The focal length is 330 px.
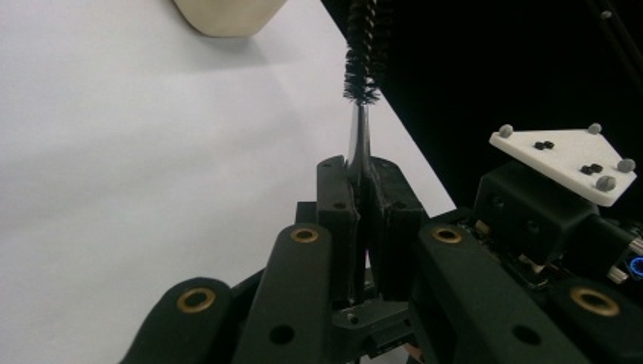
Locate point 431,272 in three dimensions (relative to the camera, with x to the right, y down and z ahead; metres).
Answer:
(0.023, 0.018, 0.067)

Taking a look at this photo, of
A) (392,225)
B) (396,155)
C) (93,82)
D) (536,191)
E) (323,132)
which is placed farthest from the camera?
(396,155)

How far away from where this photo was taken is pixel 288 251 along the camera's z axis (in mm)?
70

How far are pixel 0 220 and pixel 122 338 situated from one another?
0.068m

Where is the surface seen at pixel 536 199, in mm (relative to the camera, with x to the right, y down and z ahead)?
(94, 8, 143)

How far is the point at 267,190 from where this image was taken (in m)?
0.244

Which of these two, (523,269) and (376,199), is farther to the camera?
(523,269)

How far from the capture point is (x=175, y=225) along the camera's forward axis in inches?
7.15

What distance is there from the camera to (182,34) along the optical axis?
9.83 inches

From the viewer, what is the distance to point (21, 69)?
0.159m

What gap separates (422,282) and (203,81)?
0.224 meters

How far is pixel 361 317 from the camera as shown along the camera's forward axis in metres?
0.115

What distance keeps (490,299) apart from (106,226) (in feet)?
0.545

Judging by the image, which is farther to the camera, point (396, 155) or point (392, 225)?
point (396, 155)

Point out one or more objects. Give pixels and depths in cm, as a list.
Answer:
- bristles (361, 52): 8.7 cm
- shaft (360, 144): 9.8 cm

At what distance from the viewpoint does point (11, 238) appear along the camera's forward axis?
131 millimetres

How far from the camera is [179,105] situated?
0.219 m

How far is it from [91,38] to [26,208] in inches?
4.38
